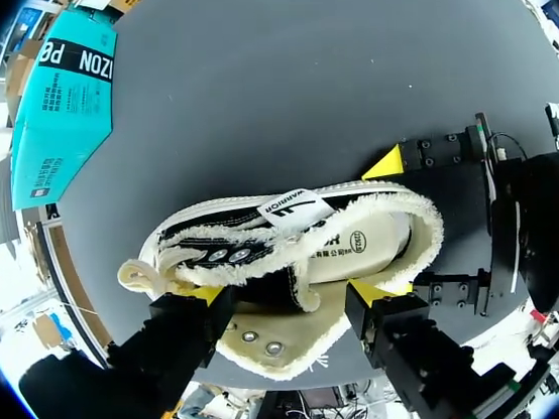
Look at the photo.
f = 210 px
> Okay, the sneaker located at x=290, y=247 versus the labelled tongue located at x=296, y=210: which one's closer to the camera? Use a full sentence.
Comparing the sneaker located at x=290, y=247 with the labelled tongue located at x=296, y=210, the nearer to the camera is the sneaker.
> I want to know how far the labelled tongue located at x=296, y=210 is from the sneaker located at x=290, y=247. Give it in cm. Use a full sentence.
Measured in 3D, the distance from the labelled tongue located at x=296, y=210 to the sneaker located at x=290, y=247 is 2.8 cm.
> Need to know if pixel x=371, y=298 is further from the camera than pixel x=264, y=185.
nope
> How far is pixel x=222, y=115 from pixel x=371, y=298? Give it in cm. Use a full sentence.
The distance from pixel x=222, y=115 to pixel x=371, y=298 is 18.3 cm.
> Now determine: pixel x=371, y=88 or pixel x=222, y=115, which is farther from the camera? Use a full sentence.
Between pixel x=371, y=88 and pixel x=222, y=115, the one lying at greater depth is pixel x=222, y=115.
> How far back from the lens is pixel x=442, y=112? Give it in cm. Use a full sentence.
Relative to the camera, pixel x=442, y=112 sits at a depth of 13.2 cm.
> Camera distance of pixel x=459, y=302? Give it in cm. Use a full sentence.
Relative to the camera, pixel x=459, y=302 sits at a depth of 9.7 cm.
